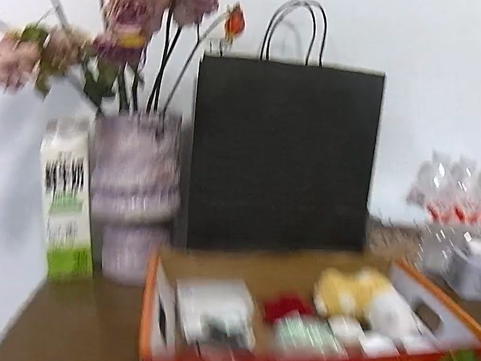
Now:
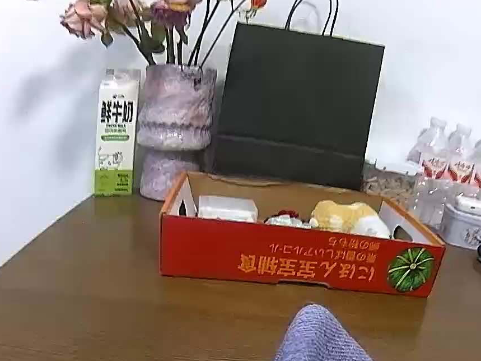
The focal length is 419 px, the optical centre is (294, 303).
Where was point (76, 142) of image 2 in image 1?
[21, 208]
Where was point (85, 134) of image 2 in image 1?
[31, 201]
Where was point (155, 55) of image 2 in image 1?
[105, 101]
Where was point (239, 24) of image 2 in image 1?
[205, 57]
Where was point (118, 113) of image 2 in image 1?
[67, 177]
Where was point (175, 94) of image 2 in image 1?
[133, 151]
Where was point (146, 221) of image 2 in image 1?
[116, 313]
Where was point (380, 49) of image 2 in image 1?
[380, 78]
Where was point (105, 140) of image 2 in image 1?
[54, 212]
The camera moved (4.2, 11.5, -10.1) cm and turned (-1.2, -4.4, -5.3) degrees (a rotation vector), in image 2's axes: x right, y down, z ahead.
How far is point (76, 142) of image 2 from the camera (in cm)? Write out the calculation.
Match in image 1: (21, 208)
Lens distortion: too large to triangulate
Estimated depth ~ 72.6 cm
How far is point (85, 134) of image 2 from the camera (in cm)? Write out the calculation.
Match in image 1: (31, 201)
Lens distortion: too large to triangulate
Estimated depth ~ 72.1 cm
